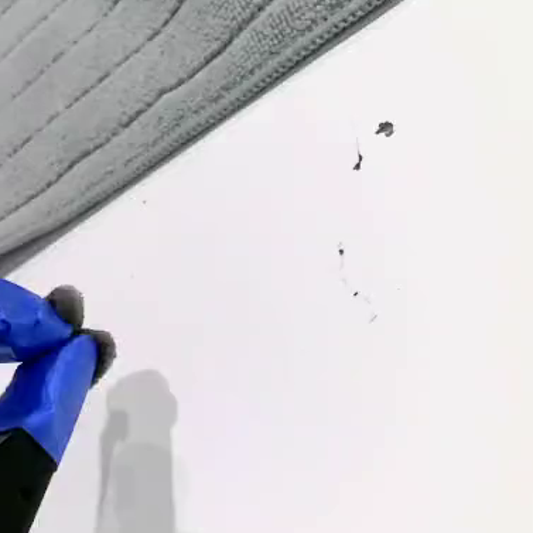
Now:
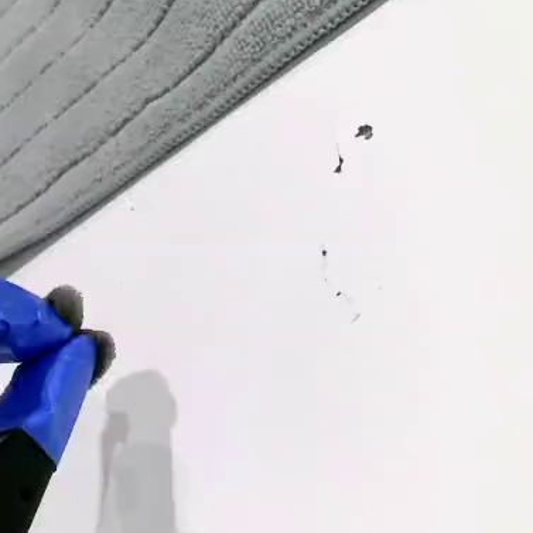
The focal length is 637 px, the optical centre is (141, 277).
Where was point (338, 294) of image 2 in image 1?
[355, 294]
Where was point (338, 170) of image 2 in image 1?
[357, 167]
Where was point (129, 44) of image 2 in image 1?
[143, 34]
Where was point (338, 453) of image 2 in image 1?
[351, 454]
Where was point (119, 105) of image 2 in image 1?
[132, 96]
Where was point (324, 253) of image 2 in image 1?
[341, 252]
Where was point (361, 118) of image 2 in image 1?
[381, 113]
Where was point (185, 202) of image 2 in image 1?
[199, 197]
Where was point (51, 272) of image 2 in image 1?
[61, 264]
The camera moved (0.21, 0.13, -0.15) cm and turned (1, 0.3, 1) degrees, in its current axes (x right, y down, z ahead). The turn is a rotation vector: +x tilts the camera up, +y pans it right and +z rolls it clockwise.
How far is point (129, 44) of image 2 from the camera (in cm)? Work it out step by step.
In image 1: (143, 34)
Lens distortion: small
Corrected for the turn = (143, 34) rotated by (-1, -0.3, -1) degrees = (136, 47)
Shift in x = 136 - 129 = 7 px, too small to triangulate
Depth ≈ 19.8 cm
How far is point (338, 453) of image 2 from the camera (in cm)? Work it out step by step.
In image 1: (351, 454)
Lens distortion: small
Corrected for the turn = (351, 454) rotated by (-1, -0.3, -1) degrees = (352, 462)
Shift in x = 352 - 338 = 14 px
Pixels from centre = 352 - 141 = 211 px
Depth = (focal length · move right - pixels from centre · move ahead) / shift = (637 · 0.21 - 211 · (-0.15)) / 14 = (133.77 - (-31.65)) / 14 = 165.42 / 14 = 11.8 cm
